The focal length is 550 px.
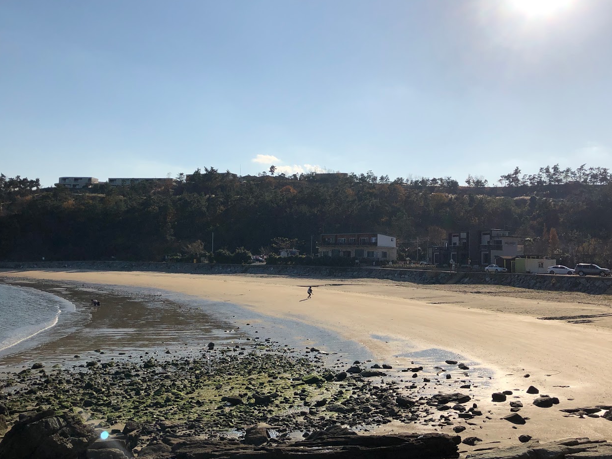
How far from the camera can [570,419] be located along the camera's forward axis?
1048 centimetres

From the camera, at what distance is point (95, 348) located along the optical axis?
68.0 ft

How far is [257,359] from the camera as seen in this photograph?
17915mm

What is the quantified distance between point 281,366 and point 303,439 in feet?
23.6

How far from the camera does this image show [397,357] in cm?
1764

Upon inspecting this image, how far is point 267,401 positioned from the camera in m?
12.5

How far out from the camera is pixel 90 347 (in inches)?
826

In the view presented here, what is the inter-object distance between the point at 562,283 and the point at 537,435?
3519cm

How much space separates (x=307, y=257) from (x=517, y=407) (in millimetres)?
64134

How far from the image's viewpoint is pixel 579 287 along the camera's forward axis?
3957 cm

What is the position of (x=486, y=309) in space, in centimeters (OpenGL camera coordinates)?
(1000, -446, -3057)

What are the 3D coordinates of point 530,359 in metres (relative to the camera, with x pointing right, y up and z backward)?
(6.63, -3.87, -16.31)

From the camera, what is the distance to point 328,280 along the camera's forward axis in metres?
59.5

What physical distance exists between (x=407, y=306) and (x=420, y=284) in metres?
19.4

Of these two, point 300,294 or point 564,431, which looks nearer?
point 564,431

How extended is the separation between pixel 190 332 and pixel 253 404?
1281cm

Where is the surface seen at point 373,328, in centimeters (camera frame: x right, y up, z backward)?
(299, -434, -2433)

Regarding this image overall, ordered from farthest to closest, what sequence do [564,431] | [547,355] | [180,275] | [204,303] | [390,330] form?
[180,275], [204,303], [390,330], [547,355], [564,431]

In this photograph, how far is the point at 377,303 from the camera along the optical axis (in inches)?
1379

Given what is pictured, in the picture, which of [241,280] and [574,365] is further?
[241,280]

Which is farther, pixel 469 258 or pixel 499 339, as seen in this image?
pixel 469 258

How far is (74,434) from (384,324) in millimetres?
17461

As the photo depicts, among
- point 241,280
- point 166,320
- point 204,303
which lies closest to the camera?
point 166,320
